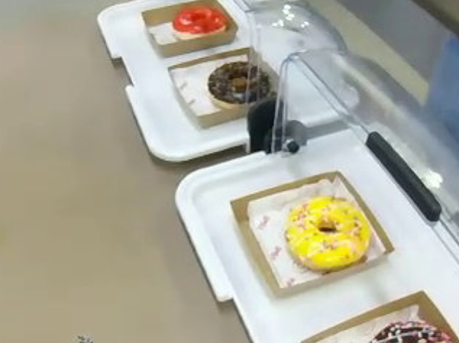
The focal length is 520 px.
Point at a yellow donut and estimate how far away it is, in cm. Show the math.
Pixel: (327, 227)
Endpoints: (285, 234), (369, 234)
Span in the image = 369 − 285 = 84 px
True span ≈ 9.2 cm
Depth = focal length × true span / span in the image = 520 × 9.2 / 84 = 57.0 cm
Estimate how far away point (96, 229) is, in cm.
61.7
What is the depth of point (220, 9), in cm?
89.4
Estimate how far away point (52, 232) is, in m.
0.619
